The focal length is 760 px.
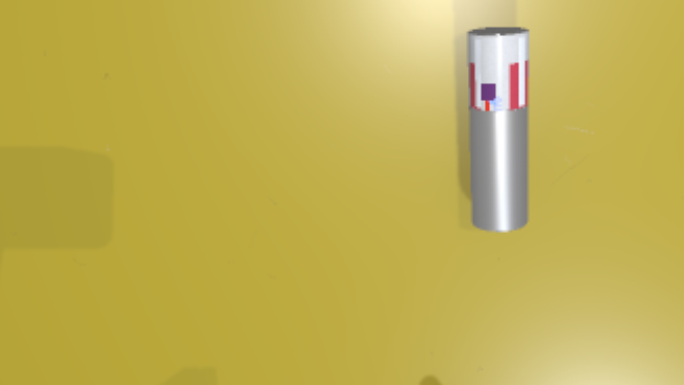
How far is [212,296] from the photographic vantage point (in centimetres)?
31.6

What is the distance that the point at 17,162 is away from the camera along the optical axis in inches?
12.01

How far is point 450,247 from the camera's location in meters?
0.300

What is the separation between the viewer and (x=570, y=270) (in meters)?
0.298

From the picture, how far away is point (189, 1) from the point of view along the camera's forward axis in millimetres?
279

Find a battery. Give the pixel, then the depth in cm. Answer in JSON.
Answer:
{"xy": [498, 126], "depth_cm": 26.1}

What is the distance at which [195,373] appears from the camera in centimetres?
33.0

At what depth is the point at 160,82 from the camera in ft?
0.950
